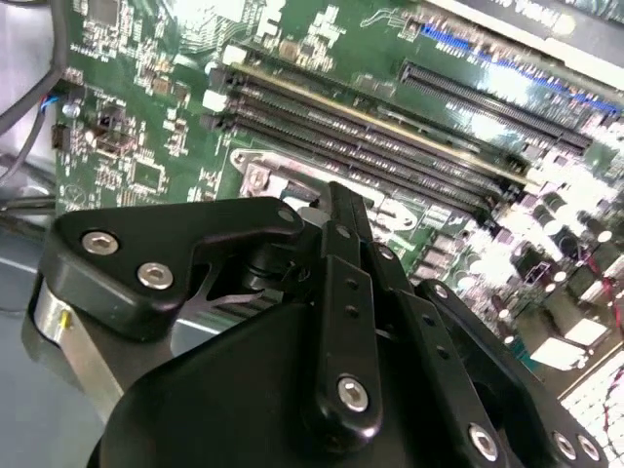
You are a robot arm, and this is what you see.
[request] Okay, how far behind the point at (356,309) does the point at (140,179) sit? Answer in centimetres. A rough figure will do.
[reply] 13 centimeters
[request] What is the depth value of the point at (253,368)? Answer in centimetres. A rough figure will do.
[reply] 7 centimeters
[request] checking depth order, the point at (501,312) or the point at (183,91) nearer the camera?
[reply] The point at (183,91)
